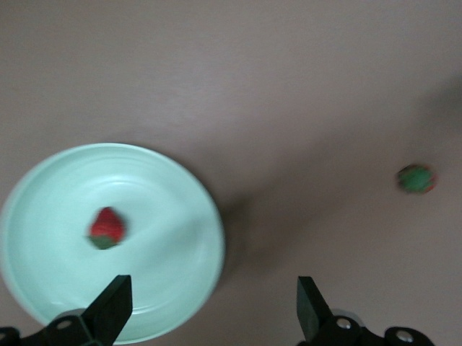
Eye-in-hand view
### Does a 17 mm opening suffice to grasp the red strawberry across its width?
Nope

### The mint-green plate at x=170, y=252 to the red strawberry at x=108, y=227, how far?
Approx. 66 mm

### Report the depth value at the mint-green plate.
Approx. 283 mm

